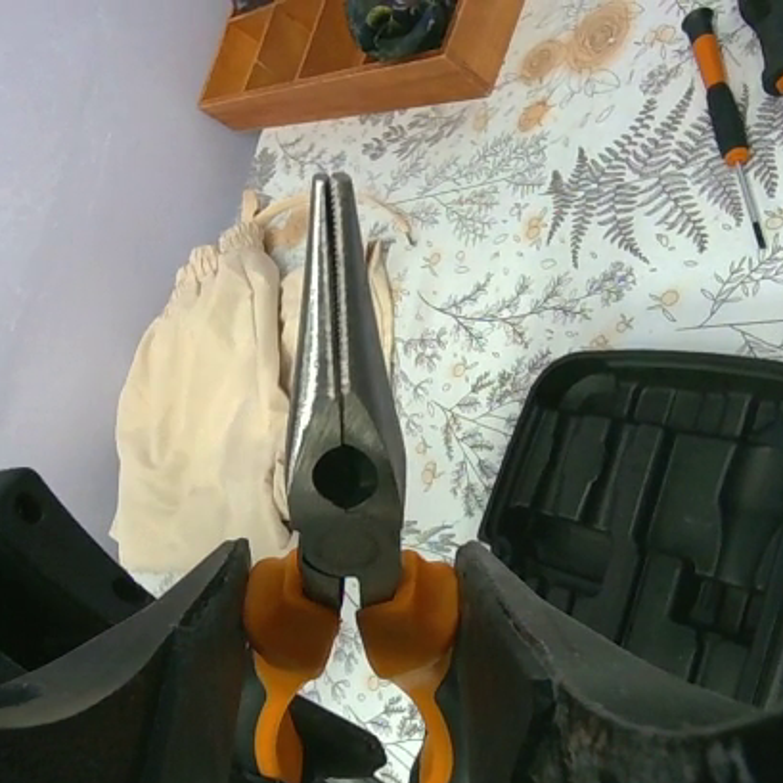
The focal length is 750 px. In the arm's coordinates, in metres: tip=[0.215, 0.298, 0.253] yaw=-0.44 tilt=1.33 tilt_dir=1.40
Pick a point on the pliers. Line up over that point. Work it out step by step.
Pliers: at (345, 441)
Where the gripper would land: (758, 644)
Offset right in the image ≈ 0.033 m, after correcting for the viewing angle (in raw pixels, the point is left of the landing spot)
Offset up in the image ≈ 0.008 m
Image right, in the arm's axes = (cos(yaw), sin(yaw)) = (cos(-0.44), sin(-0.44)) = (0.905, -0.426)
Image up, in the arm's axes = (-sin(yaw), cos(yaw)) = (0.426, 0.905)
Move = offset right × image right + offset up × image up = 0.033 × (0.905, -0.426) + 0.008 × (0.426, 0.905) = (0.033, -0.007) m
Target = tip + move = (0.215, 0.298) + (0.033, -0.007) = (0.248, 0.291) m
Length of the move = √(0.033² + (-0.007)²) = 0.034 m
Lined up before the move (within 0.02 m)? 0.034 ≥ 0.02, so no
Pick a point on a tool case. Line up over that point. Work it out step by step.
Tool case: at (678, 502)
Where the gripper would land: (758, 644)
Offset right in the image ≈ -0.026 m
Offset up in the image ≈ 0.065 m
Image right, in the arm's axes = (cos(yaw), sin(yaw)) = (cos(-0.44), sin(-0.44)) = (0.905, -0.426)
Image up, in the arm's axes = (-sin(yaw), cos(yaw)) = (0.426, 0.905)
Move = offset right × image right + offset up × image up = -0.026 × (0.905, -0.426) + 0.065 × (0.426, 0.905) = (0.004, 0.070) m
Target = tip + move = (0.215, 0.298) + (0.004, 0.070) = (0.219, 0.368) m
Length of the move = √(0.004² + 0.070²) = 0.070 m
Lined up before the move (within 0.02 m)? 0.070 ≥ 0.02, so no
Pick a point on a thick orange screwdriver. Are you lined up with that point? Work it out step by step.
Thick orange screwdriver: at (724, 123)
Where the gripper would land: (758, 644)
Offset right in the image ≈ 0.023 m, after correcting for the viewing angle (in raw pixels, the point is left of the landing spot)
Offset up in the image ≈ 0.250 m
Image right, in the arm's axes = (cos(yaw), sin(yaw)) = (cos(-0.44), sin(-0.44)) = (0.905, -0.426)
Image up, in the arm's axes = (-sin(yaw), cos(yaw)) = (0.426, 0.905)
Move = offset right × image right + offset up × image up = 0.023 × (0.905, -0.426) + 0.250 × (0.426, 0.905) = (0.127, 0.216) m
Target = tip + move = (0.215, 0.298) + (0.127, 0.216) = (0.342, 0.514) m
Length of the move = √(0.127² + 0.216²) = 0.251 m
Lined up (within 0.02 m)? 0.251 ≥ 0.02, so no
